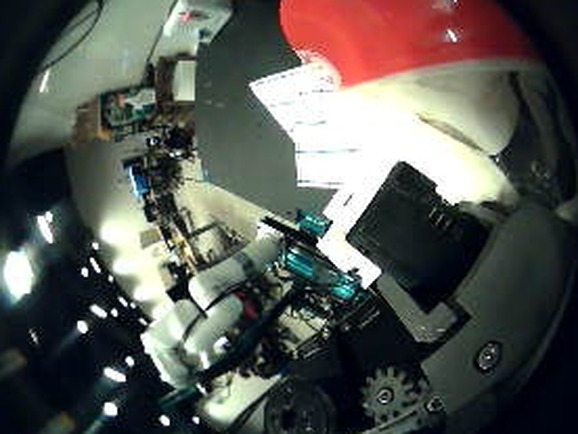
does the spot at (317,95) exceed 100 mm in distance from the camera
yes
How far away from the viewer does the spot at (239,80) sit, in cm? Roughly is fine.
32
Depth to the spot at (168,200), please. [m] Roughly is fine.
4.14
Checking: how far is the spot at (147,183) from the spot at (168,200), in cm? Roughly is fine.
97
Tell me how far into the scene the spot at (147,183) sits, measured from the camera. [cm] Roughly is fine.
324
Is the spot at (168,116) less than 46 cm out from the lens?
no
